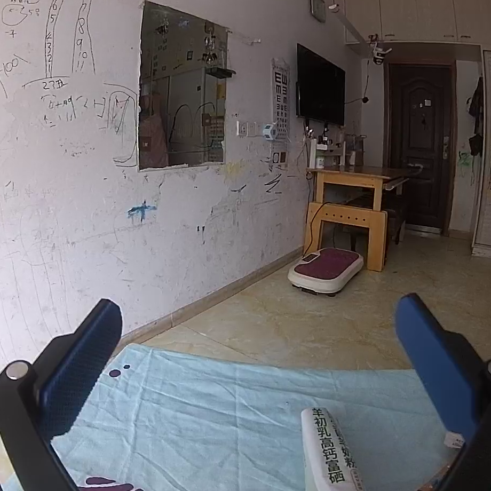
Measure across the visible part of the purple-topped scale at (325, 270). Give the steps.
Real size: about 41.5 cm
Edge pixels: (293, 265), (355, 275)
Size in pixels = sqrt((355 - 293)^2 + (275 - 265)^2) = 63 px
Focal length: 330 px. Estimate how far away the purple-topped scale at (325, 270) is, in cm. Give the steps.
Distance = focal length * real size / size in pixels = 330 * 41.5 / 63 = 217.4 cm
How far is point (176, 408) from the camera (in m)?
0.209
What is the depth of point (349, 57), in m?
3.024
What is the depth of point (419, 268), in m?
2.387
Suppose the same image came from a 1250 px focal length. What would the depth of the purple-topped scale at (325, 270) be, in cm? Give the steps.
Distance = focal length * real size / size in pixels = 1250 * 41.5 / 63 = 823.4 cm
